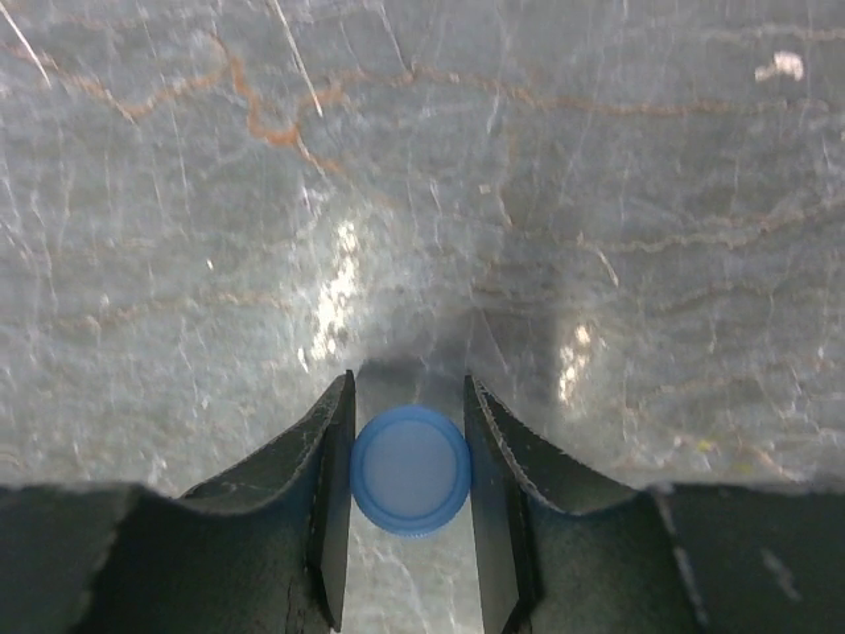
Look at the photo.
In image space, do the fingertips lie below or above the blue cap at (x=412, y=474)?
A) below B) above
B
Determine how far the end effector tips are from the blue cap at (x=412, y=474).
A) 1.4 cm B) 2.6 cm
B
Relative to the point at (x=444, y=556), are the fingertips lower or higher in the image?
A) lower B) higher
B
